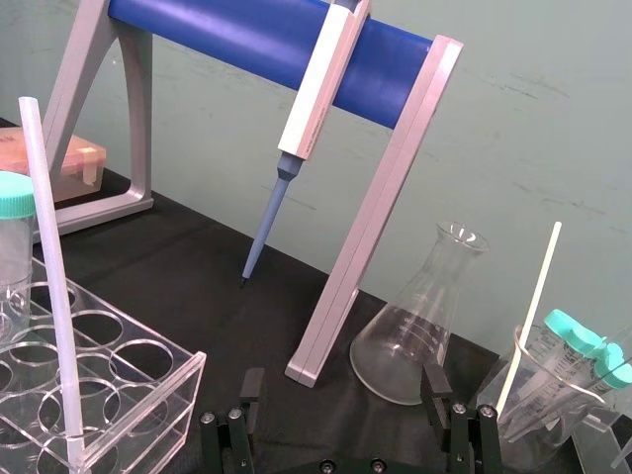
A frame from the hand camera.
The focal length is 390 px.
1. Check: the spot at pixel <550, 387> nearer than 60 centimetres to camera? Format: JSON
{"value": true}
